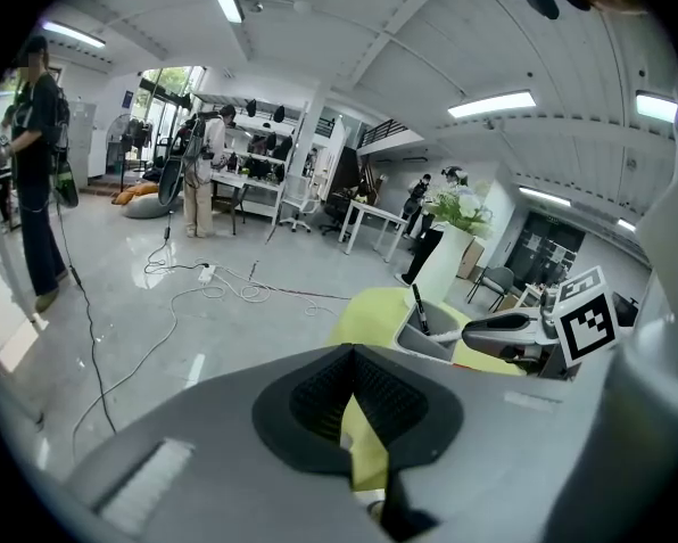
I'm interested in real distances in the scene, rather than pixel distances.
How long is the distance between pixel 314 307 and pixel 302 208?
1.716 meters

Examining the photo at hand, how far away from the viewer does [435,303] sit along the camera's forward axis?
1.301 feet

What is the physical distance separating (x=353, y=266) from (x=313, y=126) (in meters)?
2.500

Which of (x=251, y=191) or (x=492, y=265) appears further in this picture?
(x=492, y=265)

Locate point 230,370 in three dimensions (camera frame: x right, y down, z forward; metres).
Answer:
(-0.525, 0.476, 0.698)

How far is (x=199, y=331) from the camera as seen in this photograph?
31.22 inches

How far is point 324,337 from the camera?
1.088 metres

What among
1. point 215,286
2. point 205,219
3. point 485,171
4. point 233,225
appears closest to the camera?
point 215,286

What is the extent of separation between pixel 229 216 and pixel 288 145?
139.4 centimetres

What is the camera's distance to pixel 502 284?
215.8 centimetres

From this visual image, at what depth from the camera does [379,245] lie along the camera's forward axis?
3.437m

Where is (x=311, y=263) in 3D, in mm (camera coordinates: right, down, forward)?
(-315, -90, 1931)

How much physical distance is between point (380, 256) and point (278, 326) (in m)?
2.284

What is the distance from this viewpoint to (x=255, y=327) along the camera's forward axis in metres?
0.977

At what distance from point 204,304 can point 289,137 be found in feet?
7.800

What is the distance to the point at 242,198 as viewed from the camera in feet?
7.000

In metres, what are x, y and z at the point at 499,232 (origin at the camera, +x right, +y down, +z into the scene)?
(4.064, -0.960, 3.263)

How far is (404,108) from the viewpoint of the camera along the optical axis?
2.366 meters

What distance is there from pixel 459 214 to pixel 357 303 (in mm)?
291

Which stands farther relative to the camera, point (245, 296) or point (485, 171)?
point (485, 171)

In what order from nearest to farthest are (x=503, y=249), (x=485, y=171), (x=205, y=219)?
(x=205, y=219), (x=485, y=171), (x=503, y=249)

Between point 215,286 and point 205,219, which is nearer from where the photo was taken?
point 215,286

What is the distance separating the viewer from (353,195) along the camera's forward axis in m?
3.128
